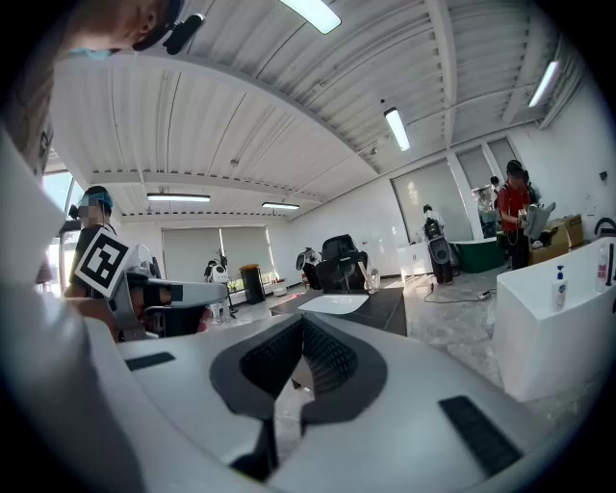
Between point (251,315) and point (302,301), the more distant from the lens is point (251,315).
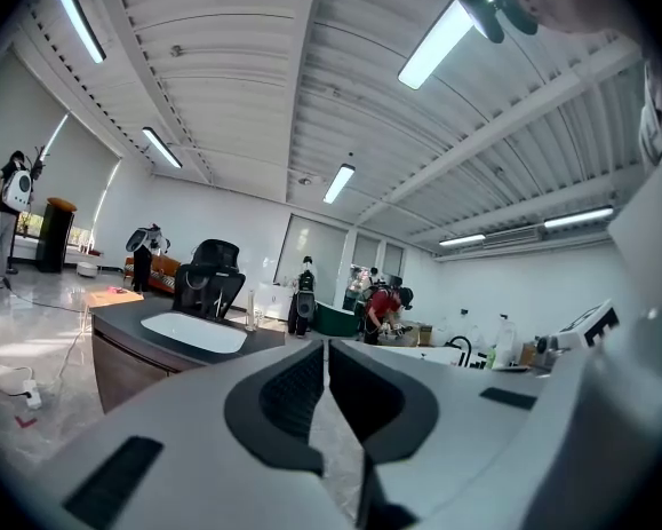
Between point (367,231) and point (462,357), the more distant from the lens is point (367,231).
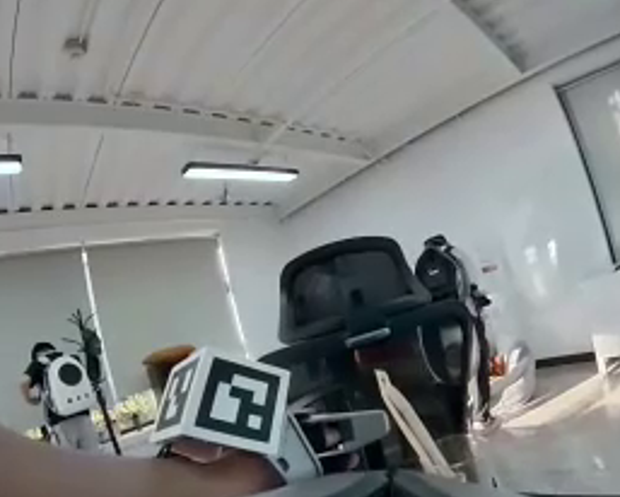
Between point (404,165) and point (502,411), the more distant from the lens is point (404,165).
